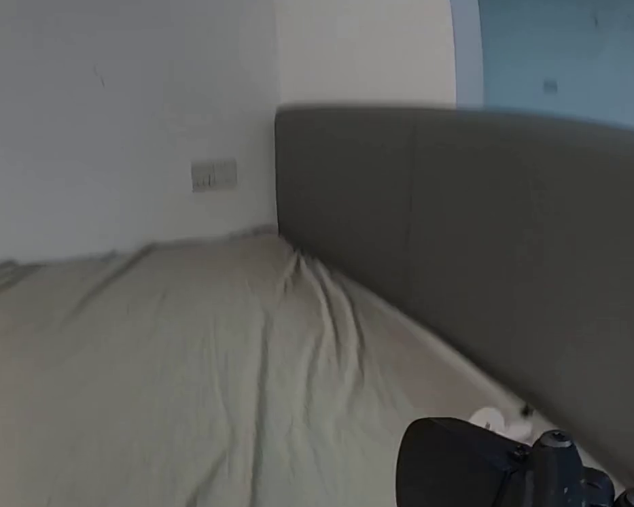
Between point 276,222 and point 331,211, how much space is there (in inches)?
18.14

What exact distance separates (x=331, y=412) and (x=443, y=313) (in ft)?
1.118

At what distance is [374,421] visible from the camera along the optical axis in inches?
25.17

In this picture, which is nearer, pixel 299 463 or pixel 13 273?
pixel 299 463

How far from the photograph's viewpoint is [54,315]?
0.824 m

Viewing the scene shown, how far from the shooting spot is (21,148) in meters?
0.987

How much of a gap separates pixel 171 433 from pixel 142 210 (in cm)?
95.7

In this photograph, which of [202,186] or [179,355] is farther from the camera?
[202,186]

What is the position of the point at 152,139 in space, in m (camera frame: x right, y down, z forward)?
(-0.563, -0.407, 1.229)

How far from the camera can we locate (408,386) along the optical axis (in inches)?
28.67

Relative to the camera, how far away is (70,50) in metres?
0.977

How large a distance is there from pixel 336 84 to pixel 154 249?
856 mm

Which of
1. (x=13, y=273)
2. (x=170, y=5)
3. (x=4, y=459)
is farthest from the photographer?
(x=170, y=5)

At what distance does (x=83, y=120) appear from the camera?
42.41 inches

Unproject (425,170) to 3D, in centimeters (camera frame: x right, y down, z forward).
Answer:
(23.9, -17.0, 81.9)

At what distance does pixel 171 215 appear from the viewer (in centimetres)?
135.7

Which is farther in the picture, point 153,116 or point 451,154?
point 153,116

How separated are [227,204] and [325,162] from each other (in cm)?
49.0

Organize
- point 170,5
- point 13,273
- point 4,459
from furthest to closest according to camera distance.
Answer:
point 170,5 > point 13,273 > point 4,459

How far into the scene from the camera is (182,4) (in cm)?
112.8

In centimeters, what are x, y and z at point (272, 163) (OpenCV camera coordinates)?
(-16.9, -35.5, 150.2)

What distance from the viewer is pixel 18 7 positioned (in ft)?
2.707

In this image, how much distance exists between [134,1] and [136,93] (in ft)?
1.122
